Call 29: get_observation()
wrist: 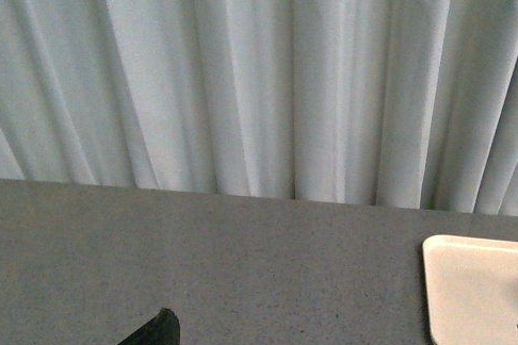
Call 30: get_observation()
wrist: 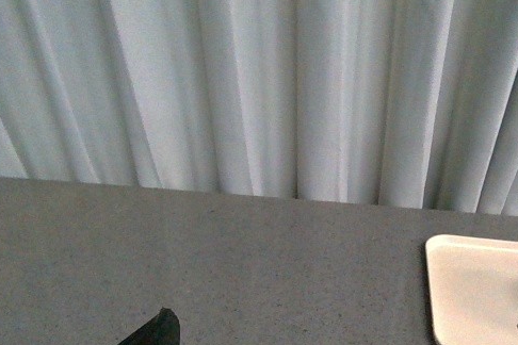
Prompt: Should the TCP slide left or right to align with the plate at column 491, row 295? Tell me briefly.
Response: Easy: right.

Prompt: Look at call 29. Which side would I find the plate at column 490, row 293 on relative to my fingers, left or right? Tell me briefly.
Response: Right, as far as I can tell.

